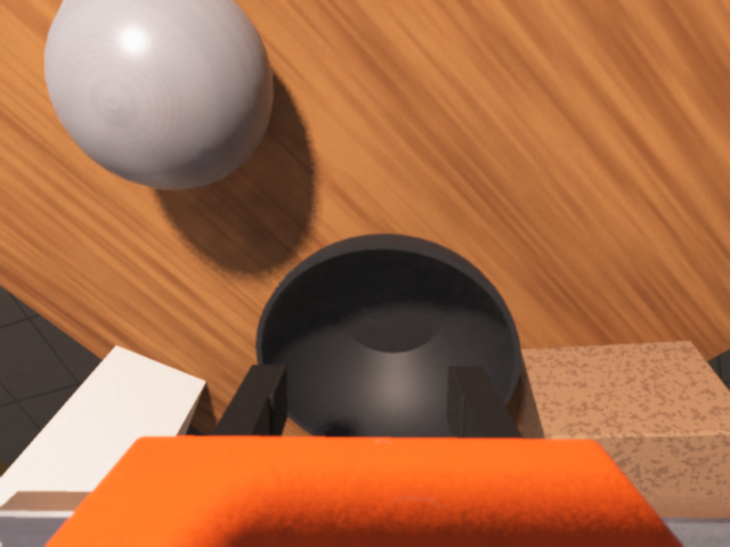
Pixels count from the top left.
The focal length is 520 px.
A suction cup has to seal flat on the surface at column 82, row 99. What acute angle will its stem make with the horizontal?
74°.

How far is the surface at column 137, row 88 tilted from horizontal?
11°.

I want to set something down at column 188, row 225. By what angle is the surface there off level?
0°.

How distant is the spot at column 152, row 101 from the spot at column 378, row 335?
11.8 cm.

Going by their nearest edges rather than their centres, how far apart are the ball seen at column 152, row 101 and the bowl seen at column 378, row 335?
3.3 cm.

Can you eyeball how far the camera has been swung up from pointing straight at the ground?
29°.

